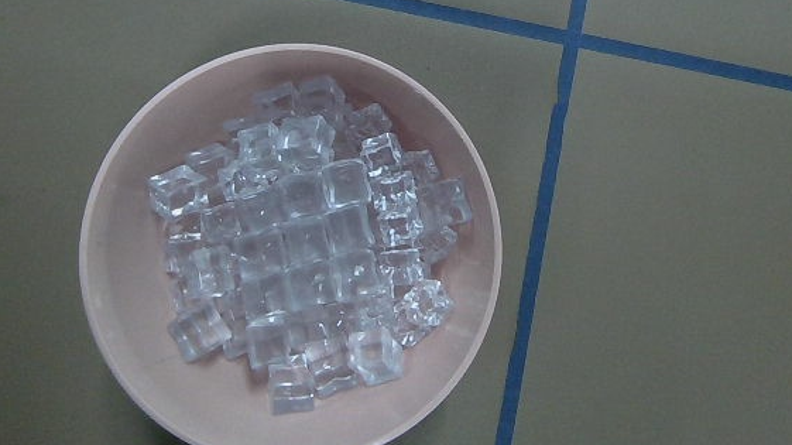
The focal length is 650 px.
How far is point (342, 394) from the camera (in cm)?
35.8
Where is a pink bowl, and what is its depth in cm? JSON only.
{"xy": [211, 404], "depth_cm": 33.8}
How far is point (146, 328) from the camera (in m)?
0.341
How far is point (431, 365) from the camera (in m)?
0.342
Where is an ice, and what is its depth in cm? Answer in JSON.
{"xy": [377, 355], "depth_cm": 35.7}
